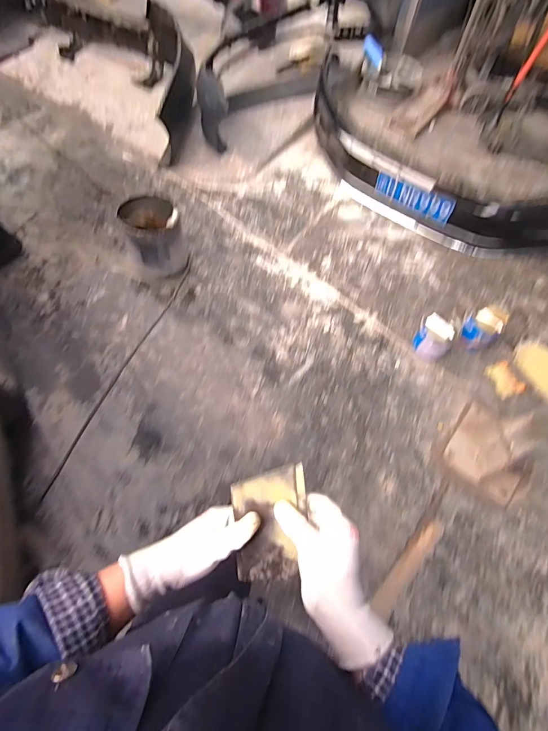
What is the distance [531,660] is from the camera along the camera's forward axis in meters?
1.291

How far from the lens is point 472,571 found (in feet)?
4.520

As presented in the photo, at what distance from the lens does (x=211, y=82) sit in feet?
6.144

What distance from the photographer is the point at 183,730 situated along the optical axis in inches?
7.73

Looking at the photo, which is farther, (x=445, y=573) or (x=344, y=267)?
(x=344, y=267)

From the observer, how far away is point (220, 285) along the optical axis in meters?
1.901

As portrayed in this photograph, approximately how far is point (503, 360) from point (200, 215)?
6.053 feet

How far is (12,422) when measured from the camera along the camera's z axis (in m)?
1.270

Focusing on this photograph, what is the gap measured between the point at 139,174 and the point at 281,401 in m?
1.783

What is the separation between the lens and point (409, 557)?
4.490ft

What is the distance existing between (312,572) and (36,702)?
9.55 inches

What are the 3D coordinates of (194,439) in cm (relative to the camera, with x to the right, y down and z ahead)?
(-33.3, 30.9, 150.7)

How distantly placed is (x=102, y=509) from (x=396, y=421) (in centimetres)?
125.2

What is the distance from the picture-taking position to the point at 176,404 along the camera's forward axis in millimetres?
1580

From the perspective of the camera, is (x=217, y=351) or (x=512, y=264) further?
(x=512, y=264)

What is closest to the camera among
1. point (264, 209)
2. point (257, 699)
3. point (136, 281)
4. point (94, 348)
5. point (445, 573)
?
point (257, 699)

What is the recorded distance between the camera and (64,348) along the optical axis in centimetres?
169.8

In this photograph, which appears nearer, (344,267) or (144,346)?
(144,346)

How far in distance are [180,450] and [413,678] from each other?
1264 millimetres

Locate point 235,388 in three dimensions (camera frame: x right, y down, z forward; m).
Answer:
(-0.173, 0.106, 1.629)

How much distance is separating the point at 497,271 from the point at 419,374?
89.5cm

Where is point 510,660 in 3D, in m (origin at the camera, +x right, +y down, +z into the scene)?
(0.844, 1.051, 1.279)

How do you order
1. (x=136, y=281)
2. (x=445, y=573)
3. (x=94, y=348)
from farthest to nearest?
(x=136, y=281) → (x=94, y=348) → (x=445, y=573)
